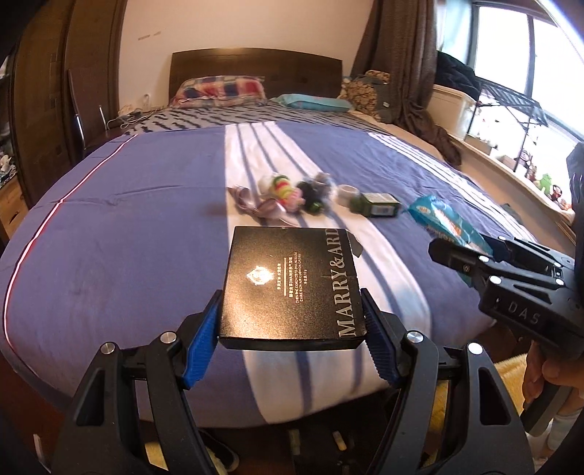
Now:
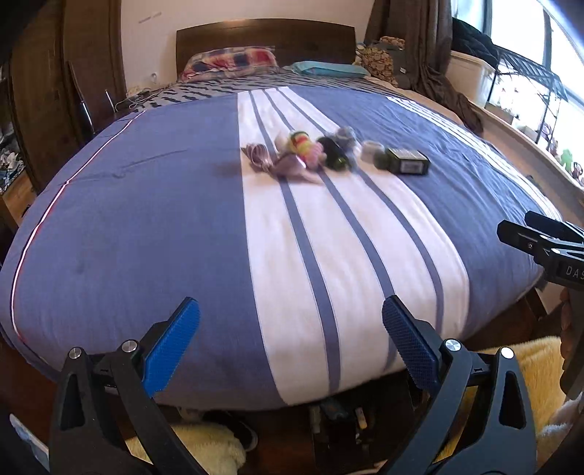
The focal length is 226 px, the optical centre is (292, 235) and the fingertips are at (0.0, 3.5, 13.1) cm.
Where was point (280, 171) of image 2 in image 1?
[262, 214]
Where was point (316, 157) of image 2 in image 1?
[294, 202]
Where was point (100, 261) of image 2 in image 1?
[98, 286]
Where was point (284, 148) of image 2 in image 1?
[266, 191]
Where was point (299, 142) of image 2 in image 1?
[280, 186]
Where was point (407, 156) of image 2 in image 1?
[379, 200]
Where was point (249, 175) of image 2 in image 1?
[233, 215]
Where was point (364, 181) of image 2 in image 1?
[337, 224]
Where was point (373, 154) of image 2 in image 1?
[348, 198]
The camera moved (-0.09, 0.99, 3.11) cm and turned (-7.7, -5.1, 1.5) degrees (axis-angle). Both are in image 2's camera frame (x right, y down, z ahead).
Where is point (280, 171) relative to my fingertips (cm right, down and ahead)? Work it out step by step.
Same point in image 1: (262, 214)
Lens distortion: too large to triangulate
Estimated depth ≈ 26.1 cm
Right of the camera ≈ -1.5 cm
Down from the camera ≈ -7.6 cm
Offset = (right, down, depth) − fingertips = (-1.5, -7.6, 26.1) − (0.0, 3.5, 13.1) = (-1.5, -11.1, 13.0) cm
If I closed now, would that point be between the fingertips? no
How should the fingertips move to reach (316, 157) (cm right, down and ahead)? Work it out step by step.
Same point in image 1: (294, 202)
Lens distortion: too large to triangulate
Estimated depth ≈ 26.7 cm
Right of the camera ≈ 2.9 cm
Down from the camera ≈ -9.7 cm
Offset = (right, down, depth) − fingertips = (2.9, -9.7, 26.7) − (0.0, 3.5, 13.1) = (2.9, -13.2, 13.6) cm
If I closed now, would that point be between the fingertips? no
